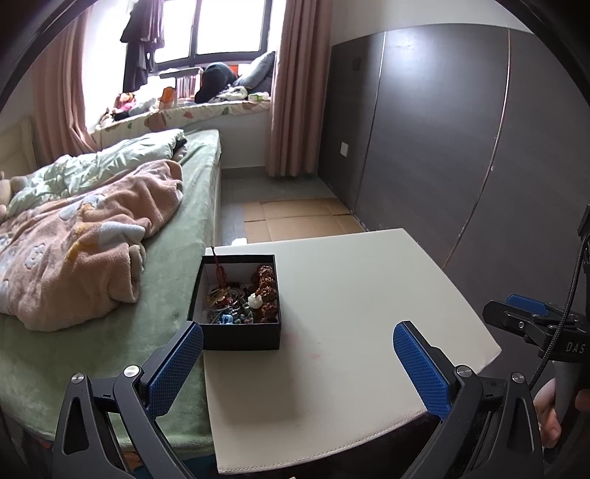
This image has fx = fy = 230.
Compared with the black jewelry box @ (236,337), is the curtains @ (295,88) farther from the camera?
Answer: yes
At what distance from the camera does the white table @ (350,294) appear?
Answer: About 34.2 centimeters from the camera.
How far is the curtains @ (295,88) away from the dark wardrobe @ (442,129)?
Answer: Roughly 110.2 centimeters in a straight line.
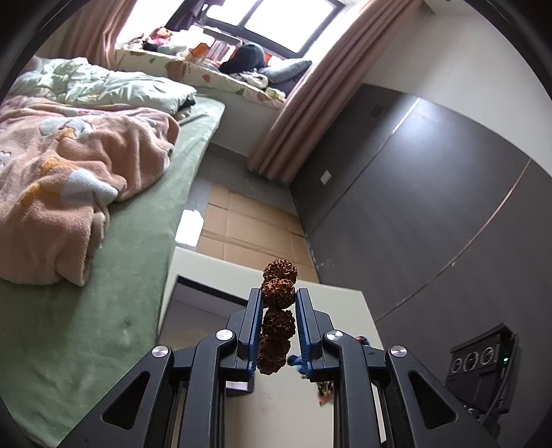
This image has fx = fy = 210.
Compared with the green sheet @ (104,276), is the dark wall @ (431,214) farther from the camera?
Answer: yes
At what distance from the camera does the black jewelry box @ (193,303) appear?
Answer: About 25.2 centimeters from the camera.
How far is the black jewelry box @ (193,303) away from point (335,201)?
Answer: Roughly 115.7 centimeters in a straight line.
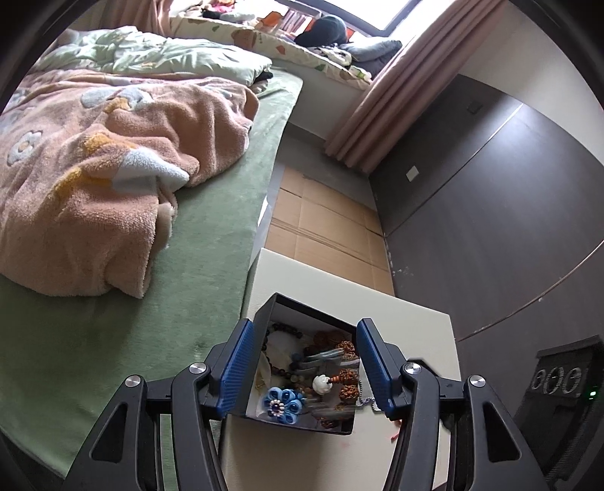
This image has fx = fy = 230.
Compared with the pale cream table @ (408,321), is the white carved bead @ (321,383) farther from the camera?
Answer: no
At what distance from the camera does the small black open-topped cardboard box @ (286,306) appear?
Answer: About 21.9 centimeters from the camera.
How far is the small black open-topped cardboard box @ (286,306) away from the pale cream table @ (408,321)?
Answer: Roughly 25.9 centimeters in a straight line.
